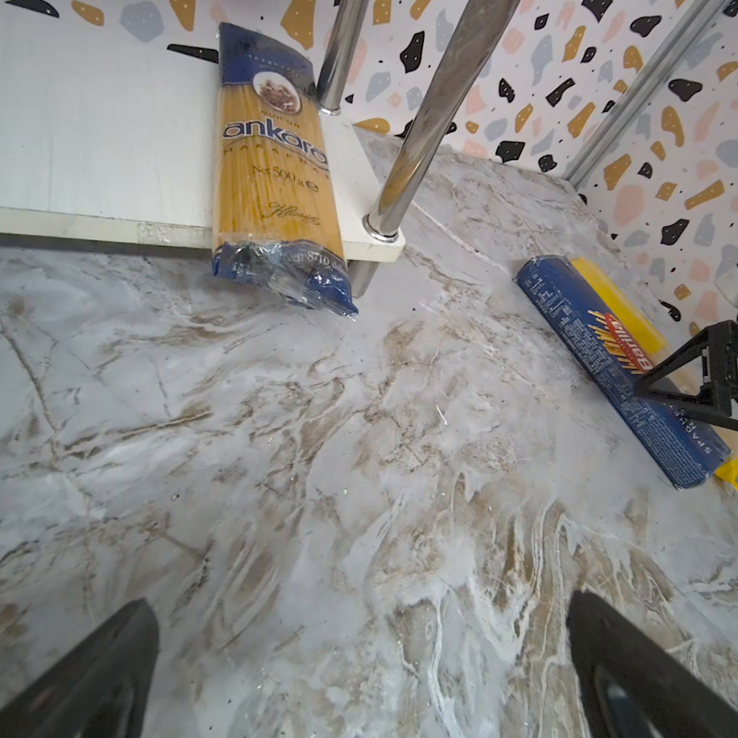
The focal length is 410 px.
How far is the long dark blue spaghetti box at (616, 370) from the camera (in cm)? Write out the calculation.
Actual size ≈ 5.8 cm
Edge pixels: (598, 386), (642, 349)
Size in the image = sqrt((642 - 598)^2 + (386 - 349)^2) = 57 px
Distance = focal length * actual size / size in the image = 410 * 5.8 / 57 = 41.7 cm
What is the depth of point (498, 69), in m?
0.590
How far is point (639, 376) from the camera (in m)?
0.422
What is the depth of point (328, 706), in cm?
21.1
